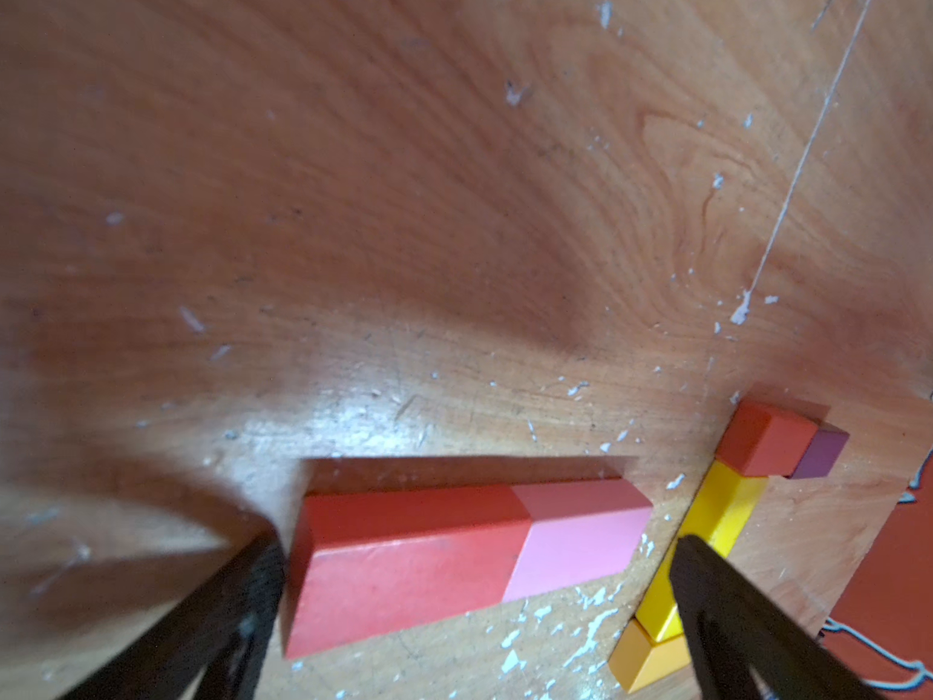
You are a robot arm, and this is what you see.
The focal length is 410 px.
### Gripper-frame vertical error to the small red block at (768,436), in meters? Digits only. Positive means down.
0.034

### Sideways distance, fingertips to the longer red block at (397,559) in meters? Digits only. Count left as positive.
0.017

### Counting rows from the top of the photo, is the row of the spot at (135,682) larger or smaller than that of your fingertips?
larger

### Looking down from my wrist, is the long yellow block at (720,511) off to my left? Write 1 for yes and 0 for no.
0

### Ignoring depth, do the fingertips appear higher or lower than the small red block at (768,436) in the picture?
lower

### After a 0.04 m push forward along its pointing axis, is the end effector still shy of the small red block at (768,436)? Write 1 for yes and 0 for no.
1

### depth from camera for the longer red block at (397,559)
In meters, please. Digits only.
0.094

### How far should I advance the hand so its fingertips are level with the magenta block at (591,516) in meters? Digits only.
0.027

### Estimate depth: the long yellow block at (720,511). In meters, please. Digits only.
0.187

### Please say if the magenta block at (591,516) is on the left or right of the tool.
right

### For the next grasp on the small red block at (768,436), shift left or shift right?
right

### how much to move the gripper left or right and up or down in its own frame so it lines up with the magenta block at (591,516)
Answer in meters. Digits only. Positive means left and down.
(-0.038, 0.020)

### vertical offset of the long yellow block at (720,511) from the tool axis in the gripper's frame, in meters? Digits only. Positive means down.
0.068

